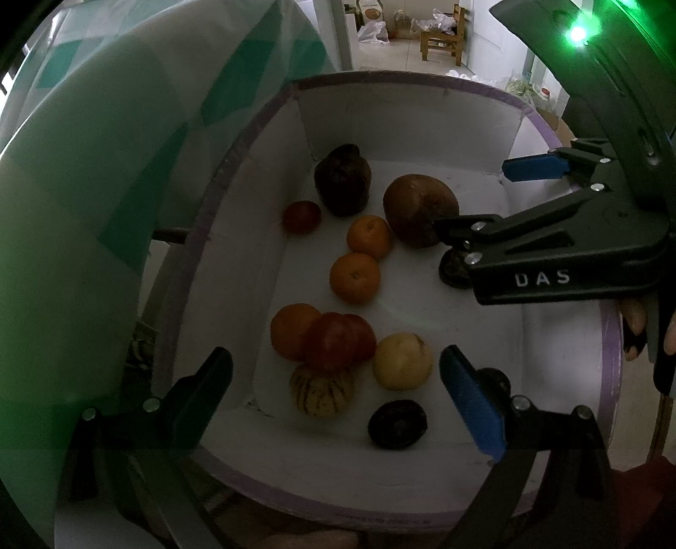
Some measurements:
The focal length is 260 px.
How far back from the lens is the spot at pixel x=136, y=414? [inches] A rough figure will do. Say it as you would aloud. two inches
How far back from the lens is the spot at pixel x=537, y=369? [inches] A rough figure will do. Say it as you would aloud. six inches
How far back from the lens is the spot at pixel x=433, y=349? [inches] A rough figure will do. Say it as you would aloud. eight inches
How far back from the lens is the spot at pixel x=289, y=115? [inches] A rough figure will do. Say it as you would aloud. nine inches
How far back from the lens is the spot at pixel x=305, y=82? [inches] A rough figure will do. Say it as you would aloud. eight inches
